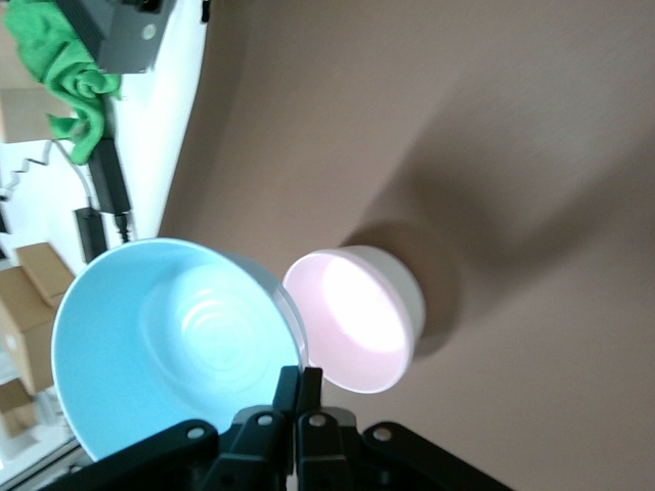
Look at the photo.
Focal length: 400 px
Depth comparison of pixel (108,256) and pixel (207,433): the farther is pixel (108,256).
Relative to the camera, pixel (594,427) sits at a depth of 26.1 cm.
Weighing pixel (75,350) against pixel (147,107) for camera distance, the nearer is pixel (75,350).
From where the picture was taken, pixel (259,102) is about 35.8 cm away.
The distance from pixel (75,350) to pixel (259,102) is 25.9 cm.
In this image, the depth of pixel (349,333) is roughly 35.3 cm.
